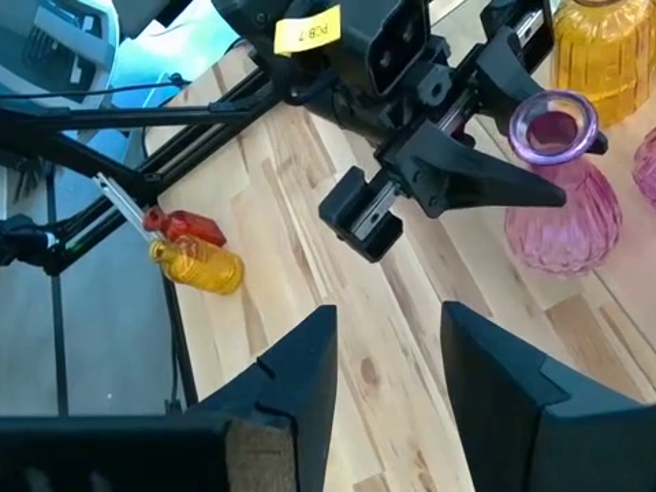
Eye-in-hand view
If the yellow vase @ 604,28 slid straight away from the gripper, which way would it move across this image, right or left?
right
If you slide a card upward over the picture from the bottom, which of the yellow vase @ 604,28 or the pink vase @ 562,238 disappears later?
the yellow vase
With the gripper at the image centre, which of its sides is less likely to bump the yellow vase @ 604,28, right or left?
left
